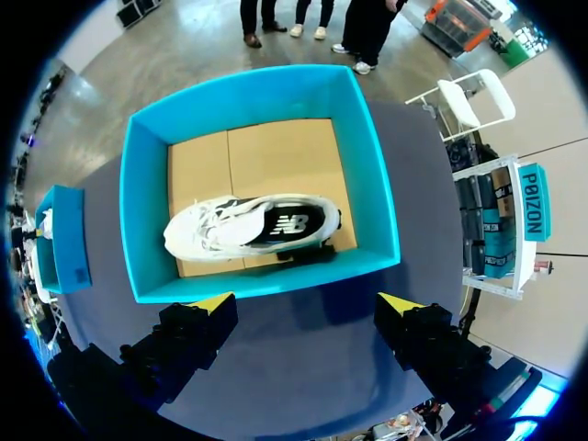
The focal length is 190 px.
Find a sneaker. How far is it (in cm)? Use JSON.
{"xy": [227, 227], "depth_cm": 23.7}
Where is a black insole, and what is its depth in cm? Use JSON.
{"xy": [288, 224], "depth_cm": 29.5}
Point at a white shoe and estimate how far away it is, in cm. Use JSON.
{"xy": [362, 68], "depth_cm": 114.5}
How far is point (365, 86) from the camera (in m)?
1.21
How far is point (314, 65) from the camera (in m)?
0.21
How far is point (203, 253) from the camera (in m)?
0.25
